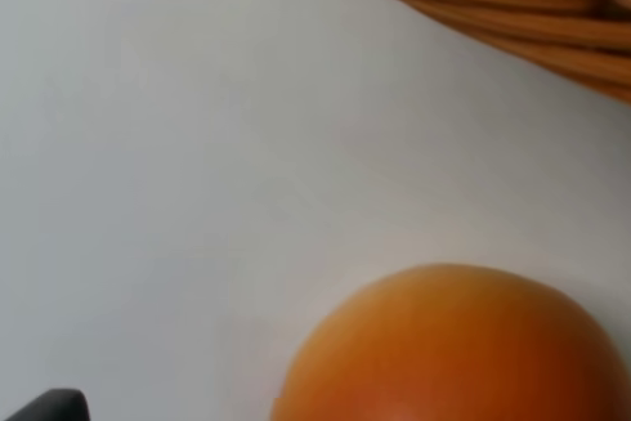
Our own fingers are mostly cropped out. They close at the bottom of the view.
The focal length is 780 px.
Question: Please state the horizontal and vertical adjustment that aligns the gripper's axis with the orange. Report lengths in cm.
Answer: 1 cm right, then 0 cm up

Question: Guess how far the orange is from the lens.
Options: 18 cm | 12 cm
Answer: 12 cm

